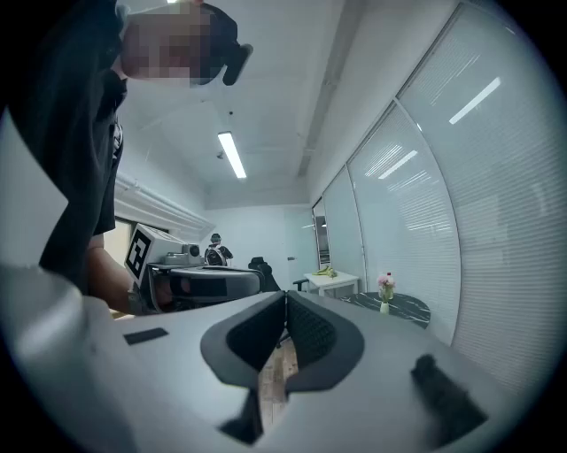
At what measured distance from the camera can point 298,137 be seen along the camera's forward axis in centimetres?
255.4

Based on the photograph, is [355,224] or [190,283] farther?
[355,224]

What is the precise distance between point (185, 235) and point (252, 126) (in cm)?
294.9

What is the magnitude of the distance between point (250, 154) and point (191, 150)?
1358 mm

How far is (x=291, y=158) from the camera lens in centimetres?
332.6

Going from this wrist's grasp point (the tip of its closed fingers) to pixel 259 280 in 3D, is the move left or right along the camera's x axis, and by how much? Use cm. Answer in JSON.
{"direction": "left", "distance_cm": 2.2}

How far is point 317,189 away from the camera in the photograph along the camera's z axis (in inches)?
124.19

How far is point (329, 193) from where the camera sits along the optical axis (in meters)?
2.576

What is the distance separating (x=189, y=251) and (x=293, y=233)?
351.2cm

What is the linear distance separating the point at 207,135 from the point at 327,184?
2601mm

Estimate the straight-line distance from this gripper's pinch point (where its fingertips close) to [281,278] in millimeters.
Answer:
3531

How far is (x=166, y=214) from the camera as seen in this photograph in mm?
2154

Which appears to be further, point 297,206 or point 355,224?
point 297,206

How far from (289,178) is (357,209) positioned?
2862mm

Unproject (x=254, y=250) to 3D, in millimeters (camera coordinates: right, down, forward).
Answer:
(-847, 663, 3524)

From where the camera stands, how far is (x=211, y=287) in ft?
0.394

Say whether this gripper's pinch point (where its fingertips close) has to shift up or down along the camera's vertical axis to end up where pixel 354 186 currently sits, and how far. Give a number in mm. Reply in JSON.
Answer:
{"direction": "up", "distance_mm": 610}

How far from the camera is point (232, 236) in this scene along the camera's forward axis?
3.594m

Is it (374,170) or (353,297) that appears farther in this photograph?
(374,170)

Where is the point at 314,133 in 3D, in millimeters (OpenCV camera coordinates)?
(615, -2057, 2566)

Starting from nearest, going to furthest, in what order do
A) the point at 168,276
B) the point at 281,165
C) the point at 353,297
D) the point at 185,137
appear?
the point at 168,276 < the point at 353,297 < the point at 185,137 < the point at 281,165

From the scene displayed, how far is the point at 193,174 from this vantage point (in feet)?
9.990

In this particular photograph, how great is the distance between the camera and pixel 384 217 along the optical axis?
47.73 inches

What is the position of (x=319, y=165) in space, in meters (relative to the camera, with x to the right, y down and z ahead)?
(0.766, -1.397, 2.881)

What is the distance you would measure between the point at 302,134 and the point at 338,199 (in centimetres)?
152.3

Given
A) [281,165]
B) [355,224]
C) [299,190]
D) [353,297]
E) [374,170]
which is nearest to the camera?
[353,297]

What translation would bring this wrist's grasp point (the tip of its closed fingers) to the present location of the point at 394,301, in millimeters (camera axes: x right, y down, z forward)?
(897, 563, 725)
